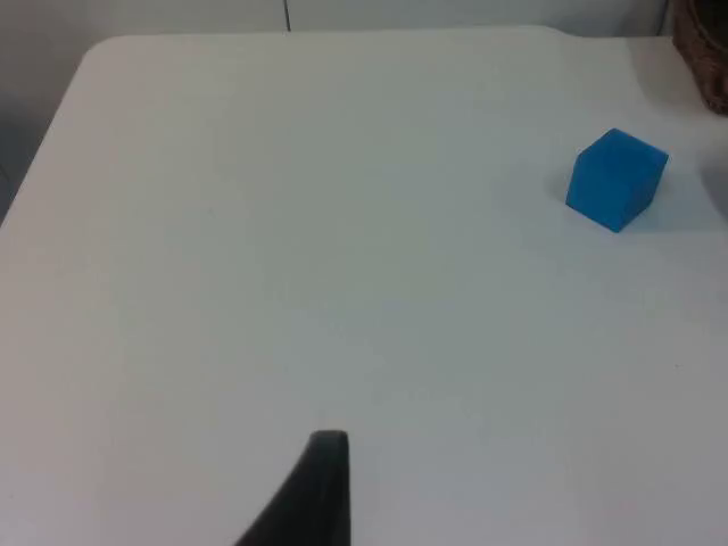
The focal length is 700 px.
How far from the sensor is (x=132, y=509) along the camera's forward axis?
16.13 inches

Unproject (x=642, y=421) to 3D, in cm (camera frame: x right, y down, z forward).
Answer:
(17.1, 8.5, 43.9)

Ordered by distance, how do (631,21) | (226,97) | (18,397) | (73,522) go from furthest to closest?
1. (631,21)
2. (226,97)
3. (18,397)
4. (73,522)

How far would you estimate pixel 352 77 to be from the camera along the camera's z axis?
2.266 feet

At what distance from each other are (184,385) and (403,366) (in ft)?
0.478

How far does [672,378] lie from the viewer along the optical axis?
0.459m

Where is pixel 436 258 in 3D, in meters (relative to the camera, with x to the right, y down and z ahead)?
(0.052, -0.021, 0.532)

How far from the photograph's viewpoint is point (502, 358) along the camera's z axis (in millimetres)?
472

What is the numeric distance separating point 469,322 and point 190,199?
25.6cm

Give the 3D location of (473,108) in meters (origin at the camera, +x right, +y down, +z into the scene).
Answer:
(0.098, -0.165, 0.652)

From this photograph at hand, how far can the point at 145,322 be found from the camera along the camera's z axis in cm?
49.8

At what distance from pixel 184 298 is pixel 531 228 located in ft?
0.891

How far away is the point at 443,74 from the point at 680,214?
0.266m

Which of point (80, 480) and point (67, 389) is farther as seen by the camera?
point (67, 389)

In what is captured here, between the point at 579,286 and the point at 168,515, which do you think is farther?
the point at 579,286

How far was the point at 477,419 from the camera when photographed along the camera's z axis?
0.443 meters

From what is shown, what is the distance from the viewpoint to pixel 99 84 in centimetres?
69.5

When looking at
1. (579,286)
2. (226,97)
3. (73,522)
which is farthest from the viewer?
(226,97)

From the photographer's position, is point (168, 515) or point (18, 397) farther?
point (18, 397)

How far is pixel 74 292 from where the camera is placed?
1.701 ft

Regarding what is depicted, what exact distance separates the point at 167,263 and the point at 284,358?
0.132 meters

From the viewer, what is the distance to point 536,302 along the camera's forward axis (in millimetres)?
503

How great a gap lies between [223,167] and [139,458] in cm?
27.4
